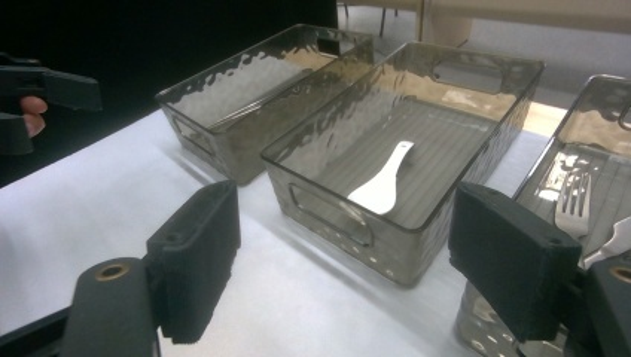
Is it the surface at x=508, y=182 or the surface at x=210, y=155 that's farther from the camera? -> the surface at x=210, y=155
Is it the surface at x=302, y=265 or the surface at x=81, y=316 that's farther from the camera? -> the surface at x=302, y=265
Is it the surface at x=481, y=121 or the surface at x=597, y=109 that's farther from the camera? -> the surface at x=481, y=121
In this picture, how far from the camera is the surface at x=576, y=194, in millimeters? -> 291 millimetres
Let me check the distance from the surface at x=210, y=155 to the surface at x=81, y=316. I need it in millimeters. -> 336 millimetres
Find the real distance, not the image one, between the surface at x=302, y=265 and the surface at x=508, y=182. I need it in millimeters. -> 215 millimetres
